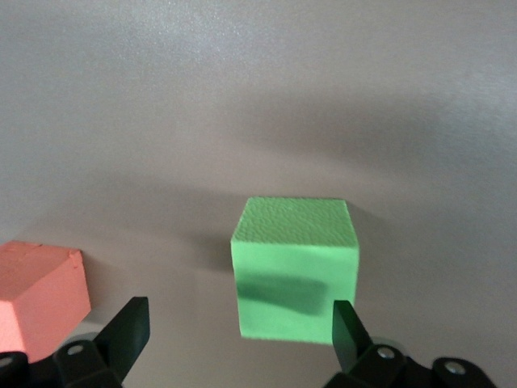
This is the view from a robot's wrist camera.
Input: If I'm the end effector, what's the offset to the green block near (295, 246) from my fingertips? Use inches. Just the number. Positive means right and up and forward.
Output: (1.0, 1.6, -0.5)
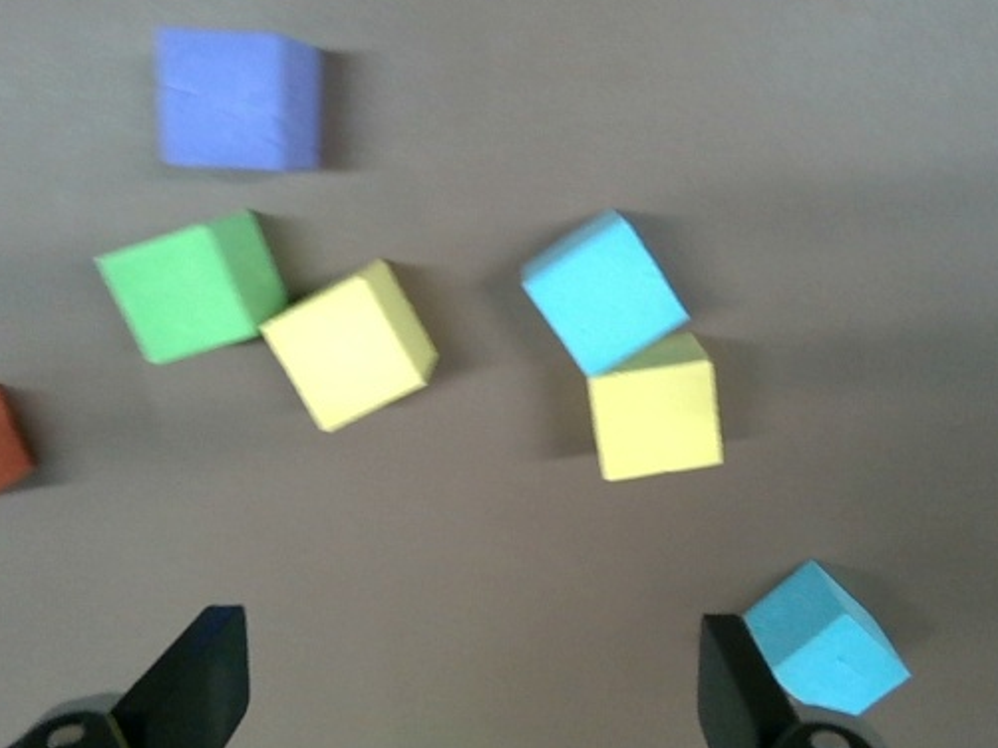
Input: If I'm the end effector, what's the offset to the blue cube near (241, 92) from my fingertips? Use inches. Just the number. Positive means right and up and forward.
Output: (-4.8, 6.7, 8.2)
